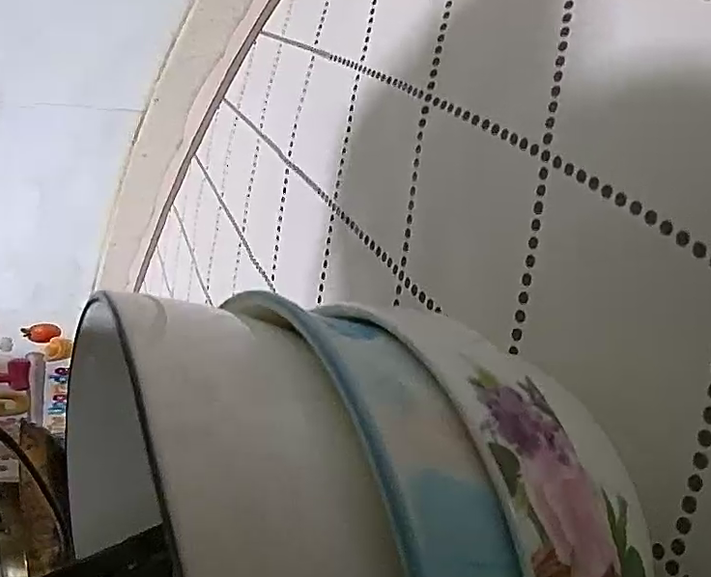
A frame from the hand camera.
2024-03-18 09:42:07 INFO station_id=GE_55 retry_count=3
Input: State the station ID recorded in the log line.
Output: GE_55
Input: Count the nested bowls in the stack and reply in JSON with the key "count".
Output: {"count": 3}
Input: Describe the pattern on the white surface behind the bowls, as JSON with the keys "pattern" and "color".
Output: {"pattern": "grid of dotted lines", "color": "black"}
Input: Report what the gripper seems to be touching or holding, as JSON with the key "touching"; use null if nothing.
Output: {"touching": "the plain off-white bowl with a dark rim"}
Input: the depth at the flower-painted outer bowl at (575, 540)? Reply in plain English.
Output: The picture puts the flower-painted outer bowl at (575, 540) at a depth of 7.2 cm.
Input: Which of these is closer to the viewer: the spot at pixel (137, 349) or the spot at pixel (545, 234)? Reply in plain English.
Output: Between the spot at pixel (137, 349) and the spot at pixel (545, 234), the lens is nearest to the spot at pixel (137, 349).
